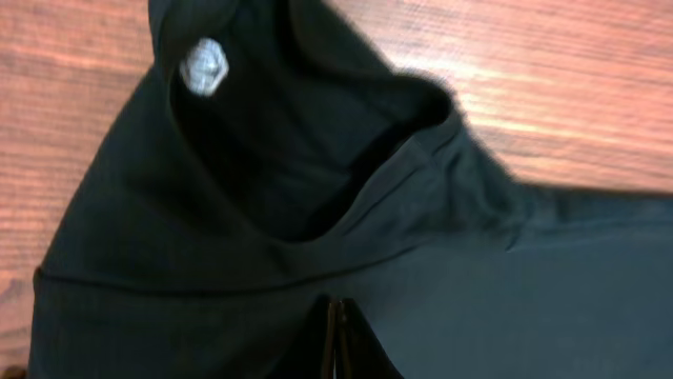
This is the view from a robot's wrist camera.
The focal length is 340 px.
### Using the camera axes x forward, y left, z up, what are the x, y, z coordinates of the small white logo in inches?
(5.0, 2.0, 1.8)

